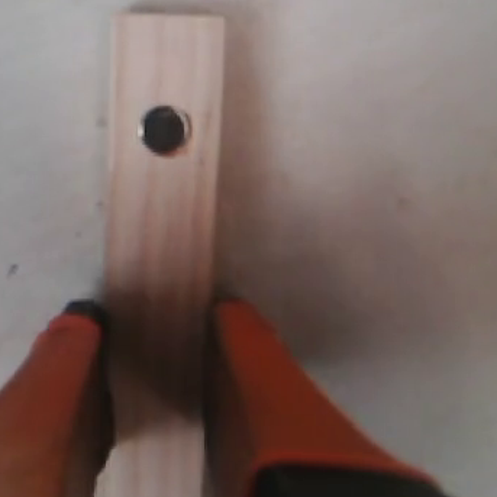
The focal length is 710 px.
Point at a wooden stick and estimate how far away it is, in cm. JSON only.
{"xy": [167, 55], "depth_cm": 10.5}
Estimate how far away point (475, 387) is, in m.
0.135
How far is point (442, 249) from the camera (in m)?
0.128
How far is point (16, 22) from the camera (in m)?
0.115
